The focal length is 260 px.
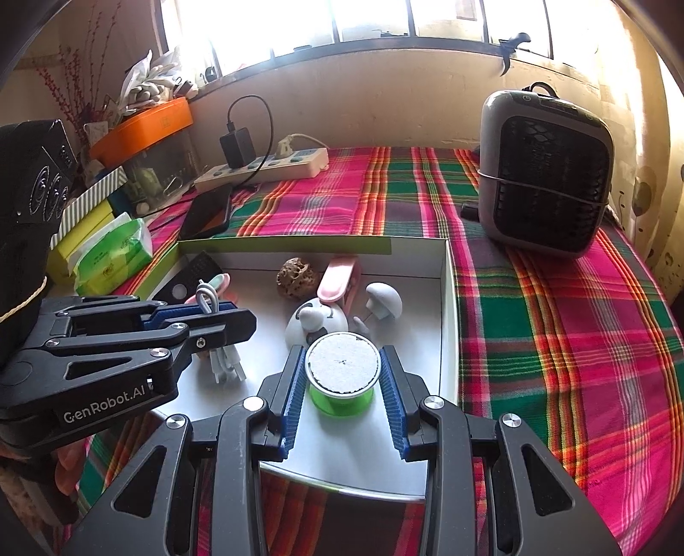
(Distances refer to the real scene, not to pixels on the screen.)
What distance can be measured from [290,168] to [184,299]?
25.5 centimetres

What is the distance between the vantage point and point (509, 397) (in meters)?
0.113

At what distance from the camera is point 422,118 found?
15.67 inches

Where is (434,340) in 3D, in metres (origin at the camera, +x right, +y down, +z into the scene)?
(0.056, 0.032, 0.147)

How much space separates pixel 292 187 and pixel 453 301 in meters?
0.291

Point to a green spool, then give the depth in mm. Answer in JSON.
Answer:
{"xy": [342, 387], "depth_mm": 103}

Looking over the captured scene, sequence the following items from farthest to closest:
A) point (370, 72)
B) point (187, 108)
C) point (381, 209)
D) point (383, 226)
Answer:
1. point (187, 108)
2. point (370, 72)
3. point (381, 209)
4. point (383, 226)

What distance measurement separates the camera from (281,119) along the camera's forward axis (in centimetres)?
45.7

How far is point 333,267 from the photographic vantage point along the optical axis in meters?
0.173

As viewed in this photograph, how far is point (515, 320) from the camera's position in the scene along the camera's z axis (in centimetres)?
14.6

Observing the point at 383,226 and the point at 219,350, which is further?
the point at 383,226

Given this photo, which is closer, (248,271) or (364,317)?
(364,317)

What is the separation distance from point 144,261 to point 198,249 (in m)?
0.126

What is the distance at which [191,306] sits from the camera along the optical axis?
13.5cm

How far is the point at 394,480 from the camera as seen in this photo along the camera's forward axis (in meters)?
0.097

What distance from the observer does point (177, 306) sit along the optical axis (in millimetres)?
129

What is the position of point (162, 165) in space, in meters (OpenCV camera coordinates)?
(-0.393, -0.269, 0.439)

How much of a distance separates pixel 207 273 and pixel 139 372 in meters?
0.158
